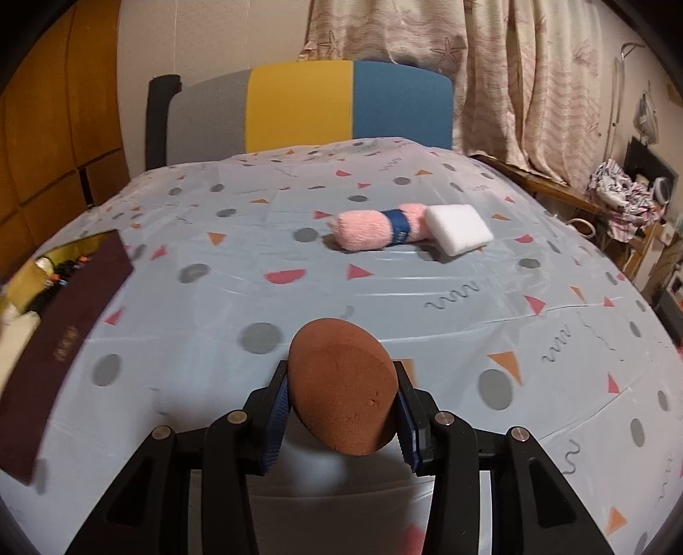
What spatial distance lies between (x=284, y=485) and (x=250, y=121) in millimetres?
1012

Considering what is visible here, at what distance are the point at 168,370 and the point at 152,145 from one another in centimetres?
123.3

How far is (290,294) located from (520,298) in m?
0.226

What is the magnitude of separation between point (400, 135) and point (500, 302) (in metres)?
0.804

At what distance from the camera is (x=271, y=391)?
0.091m

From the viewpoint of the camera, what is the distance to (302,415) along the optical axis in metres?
0.089

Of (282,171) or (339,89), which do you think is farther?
(339,89)

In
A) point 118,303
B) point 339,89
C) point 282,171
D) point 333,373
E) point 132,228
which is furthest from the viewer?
point 339,89

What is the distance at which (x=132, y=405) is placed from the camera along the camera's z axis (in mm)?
123

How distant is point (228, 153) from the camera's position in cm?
80.3

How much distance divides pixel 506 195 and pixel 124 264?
643 mm

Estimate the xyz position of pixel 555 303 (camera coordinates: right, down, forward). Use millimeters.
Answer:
(234, 6, 214)

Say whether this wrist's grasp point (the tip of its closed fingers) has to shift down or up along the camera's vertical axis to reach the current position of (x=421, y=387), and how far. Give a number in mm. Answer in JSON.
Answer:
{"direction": "down", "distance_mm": 21}

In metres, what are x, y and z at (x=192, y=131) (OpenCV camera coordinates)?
(-0.570, -0.646, 0.751)

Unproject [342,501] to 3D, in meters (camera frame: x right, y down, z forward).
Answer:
(0.001, 0.100, 0.101)

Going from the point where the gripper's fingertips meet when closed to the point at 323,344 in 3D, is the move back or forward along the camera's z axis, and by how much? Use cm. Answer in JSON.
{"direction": "back", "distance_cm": 2.8}

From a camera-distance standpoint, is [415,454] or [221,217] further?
[221,217]

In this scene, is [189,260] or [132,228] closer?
[189,260]

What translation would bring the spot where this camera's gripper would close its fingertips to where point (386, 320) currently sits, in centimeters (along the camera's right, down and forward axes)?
(3.5, -1.9, 7.1)

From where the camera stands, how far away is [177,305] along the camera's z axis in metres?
0.197

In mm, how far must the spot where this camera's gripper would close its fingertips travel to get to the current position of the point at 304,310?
85

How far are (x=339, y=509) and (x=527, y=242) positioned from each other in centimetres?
38.6

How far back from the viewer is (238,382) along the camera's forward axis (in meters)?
0.152

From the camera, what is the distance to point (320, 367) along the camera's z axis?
0.095 metres

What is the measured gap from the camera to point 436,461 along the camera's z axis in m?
0.062

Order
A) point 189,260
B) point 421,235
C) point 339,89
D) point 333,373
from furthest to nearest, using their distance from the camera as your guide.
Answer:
point 339,89 > point 421,235 > point 189,260 > point 333,373

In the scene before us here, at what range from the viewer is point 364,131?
0.772 metres
